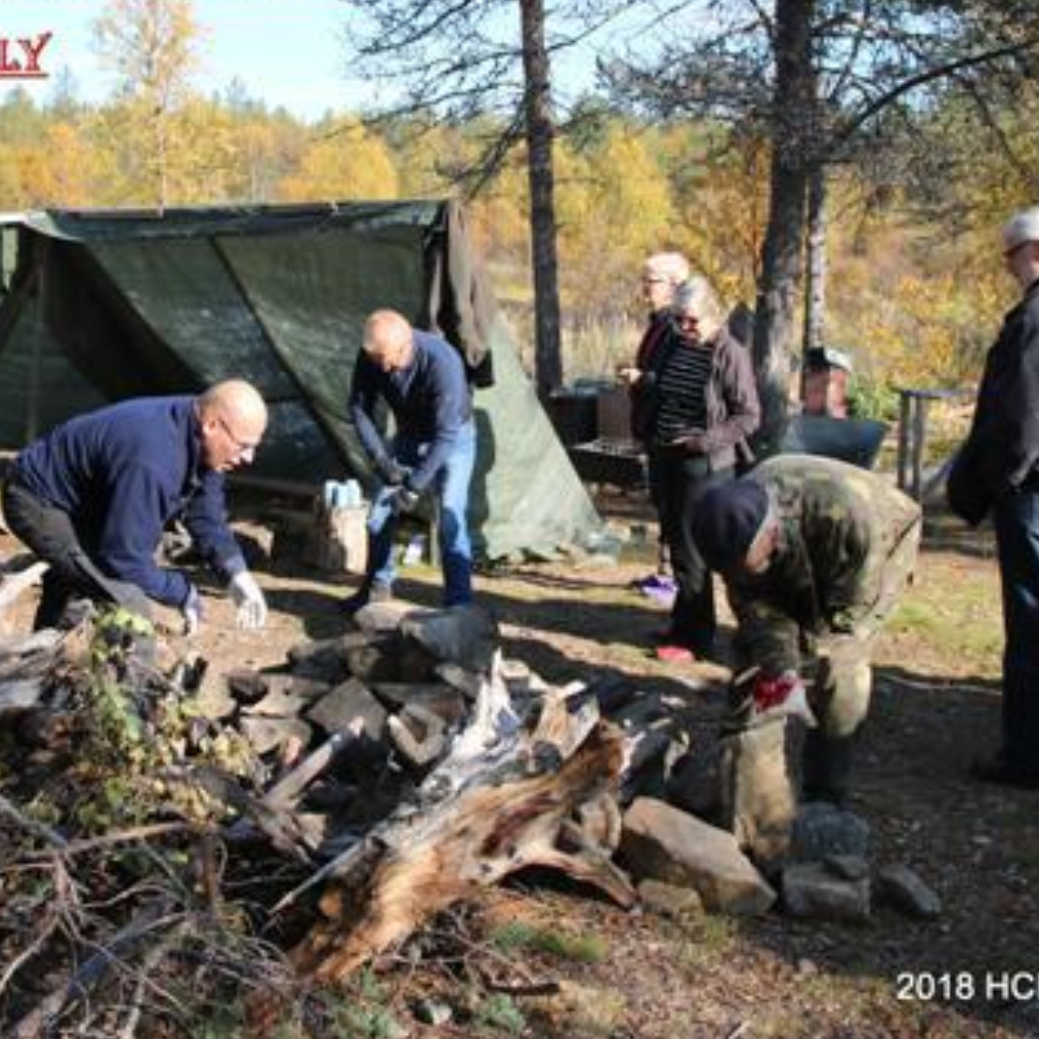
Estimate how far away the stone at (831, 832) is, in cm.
357.2
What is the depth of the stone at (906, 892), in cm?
343.0
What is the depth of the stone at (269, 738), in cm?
412.1
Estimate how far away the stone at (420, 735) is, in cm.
394.5
